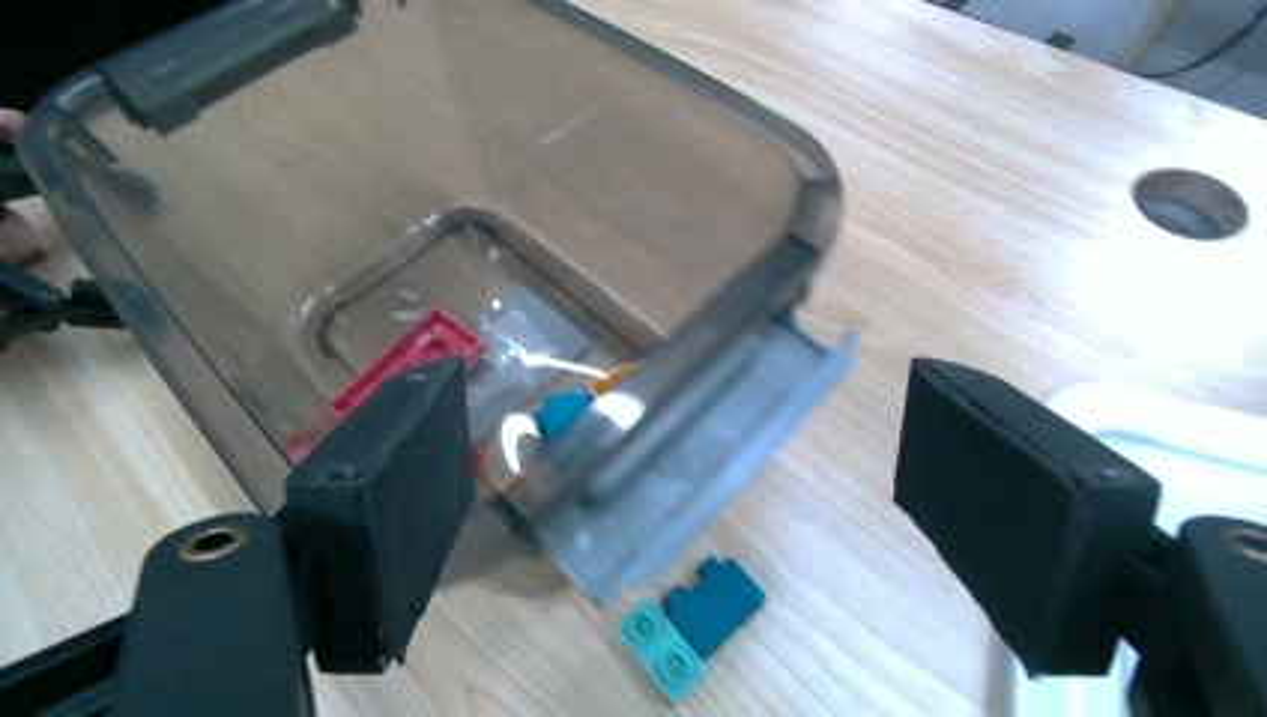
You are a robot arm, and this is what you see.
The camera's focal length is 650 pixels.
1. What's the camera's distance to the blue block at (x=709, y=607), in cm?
approx. 22 cm
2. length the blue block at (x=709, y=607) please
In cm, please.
approx. 3 cm
